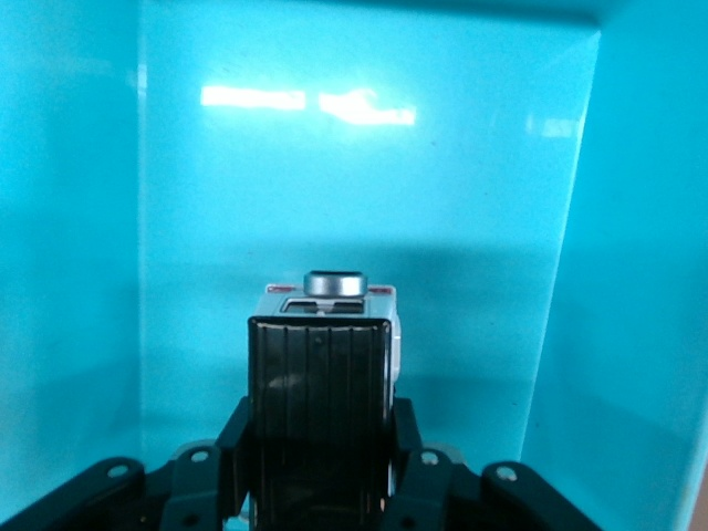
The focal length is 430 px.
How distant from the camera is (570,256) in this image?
212 mm

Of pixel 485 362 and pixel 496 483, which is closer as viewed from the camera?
pixel 496 483

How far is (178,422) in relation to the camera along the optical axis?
23.7cm

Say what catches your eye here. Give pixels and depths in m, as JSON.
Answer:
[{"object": "round grey metal knob", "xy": [334, 284], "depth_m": 0.136}, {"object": "black ribbed rectangular roof panel", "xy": [321, 398], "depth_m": 0.124}, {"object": "glossy turquoise plastic bin", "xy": [618, 278], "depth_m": 0.175}]

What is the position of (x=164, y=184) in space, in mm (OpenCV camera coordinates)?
(-96, -41, 212)

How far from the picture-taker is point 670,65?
0.16 m

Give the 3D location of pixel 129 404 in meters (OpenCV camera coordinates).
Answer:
(-0.119, 0.072, 0.222)

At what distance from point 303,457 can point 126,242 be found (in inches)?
5.49

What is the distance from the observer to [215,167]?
8.33 inches

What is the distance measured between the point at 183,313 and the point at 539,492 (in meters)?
0.19

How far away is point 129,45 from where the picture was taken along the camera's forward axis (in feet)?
0.62

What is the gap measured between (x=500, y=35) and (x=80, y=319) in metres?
0.23

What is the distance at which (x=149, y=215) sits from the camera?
0.21m

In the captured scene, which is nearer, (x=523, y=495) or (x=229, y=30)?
(x=523, y=495)

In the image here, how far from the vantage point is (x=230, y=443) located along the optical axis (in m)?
0.12

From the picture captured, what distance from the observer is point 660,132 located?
15.9 cm

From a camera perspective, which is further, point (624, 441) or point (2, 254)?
point (624, 441)

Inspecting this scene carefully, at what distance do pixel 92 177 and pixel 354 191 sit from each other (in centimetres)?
11.5
